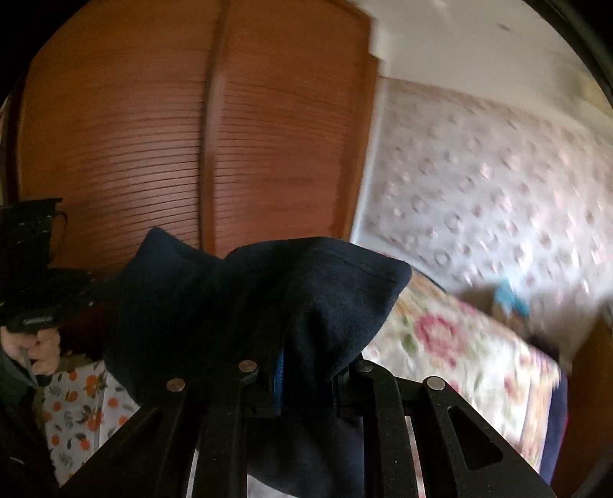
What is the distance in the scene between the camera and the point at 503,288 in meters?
1.26

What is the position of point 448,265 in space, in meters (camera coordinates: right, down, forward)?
(1.102, -0.023, 1.564)

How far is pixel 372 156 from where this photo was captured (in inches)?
71.26

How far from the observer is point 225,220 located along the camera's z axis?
0.89 m

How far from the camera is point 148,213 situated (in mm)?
699

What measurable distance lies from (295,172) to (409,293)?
2.943 ft

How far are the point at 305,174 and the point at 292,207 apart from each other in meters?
0.17

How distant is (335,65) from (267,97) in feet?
1.46

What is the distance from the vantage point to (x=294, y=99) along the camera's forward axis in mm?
818

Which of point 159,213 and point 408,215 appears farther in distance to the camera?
point 408,215

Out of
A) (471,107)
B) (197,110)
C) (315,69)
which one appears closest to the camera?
(197,110)

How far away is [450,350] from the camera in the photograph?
891 millimetres

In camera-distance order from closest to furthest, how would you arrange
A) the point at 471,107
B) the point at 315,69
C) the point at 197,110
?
the point at 197,110 < the point at 315,69 < the point at 471,107

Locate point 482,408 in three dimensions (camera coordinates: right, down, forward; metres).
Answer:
(0.694, 0.536, 0.605)

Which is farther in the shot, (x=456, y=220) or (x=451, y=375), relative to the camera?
(x=456, y=220)

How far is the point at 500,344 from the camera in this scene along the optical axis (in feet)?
3.08

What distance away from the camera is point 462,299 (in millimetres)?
1523

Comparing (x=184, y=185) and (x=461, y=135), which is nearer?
(x=184, y=185)

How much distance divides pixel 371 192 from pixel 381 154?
343mm

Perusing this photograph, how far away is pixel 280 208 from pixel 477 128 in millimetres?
1497

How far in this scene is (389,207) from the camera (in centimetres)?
182.8

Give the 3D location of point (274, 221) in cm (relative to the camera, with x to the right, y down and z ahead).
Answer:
(-11.7, -21.3, 107.3)

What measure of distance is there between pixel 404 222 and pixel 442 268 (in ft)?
1.55
